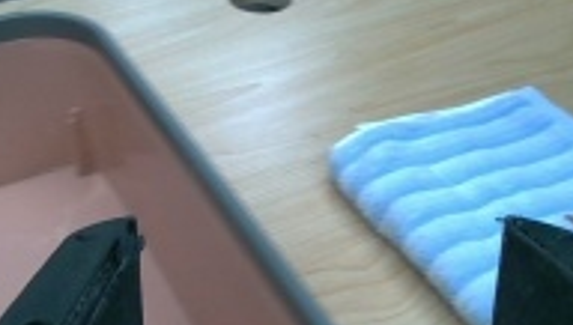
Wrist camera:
Question: From where the camera stands, is the towel near (496, 168) or point (258, 34) closer?
Answer: The towel near (496, 168).

Question: From where the camera stands, is point (210, 31) or point (443, 243) closer?
Answer: Point (443, 243).

Question: From where the camera stands, is point (473, 79) or point (416, 13) closer?
Answer: Point (473, 79).

Question: how far away is point (22, 237) from the camera in this shot
Roughly is fine.
Answer: 31cm.

Question: What's the depth of point (443, 269) in this frame? Roughly is fine.
Answer: 29cm.

